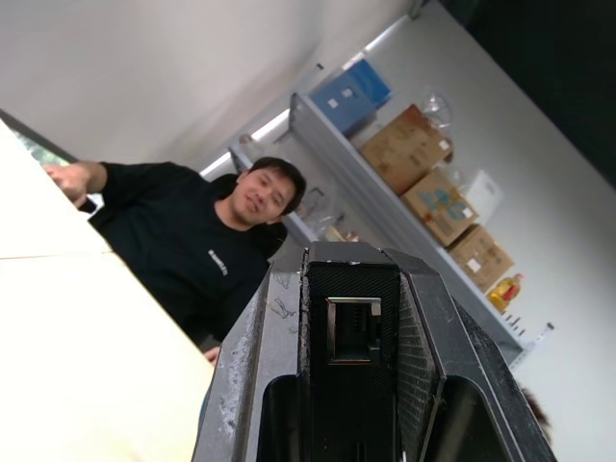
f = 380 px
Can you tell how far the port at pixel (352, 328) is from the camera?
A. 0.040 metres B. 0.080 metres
B
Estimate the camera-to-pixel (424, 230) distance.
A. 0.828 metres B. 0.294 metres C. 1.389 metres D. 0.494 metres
C
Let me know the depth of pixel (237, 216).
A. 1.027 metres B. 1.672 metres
A
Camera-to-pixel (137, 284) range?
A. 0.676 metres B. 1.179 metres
A
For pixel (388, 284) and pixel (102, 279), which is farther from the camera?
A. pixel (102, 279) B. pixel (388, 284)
A
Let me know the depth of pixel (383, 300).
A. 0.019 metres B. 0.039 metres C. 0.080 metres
C
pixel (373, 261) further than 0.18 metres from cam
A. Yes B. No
B
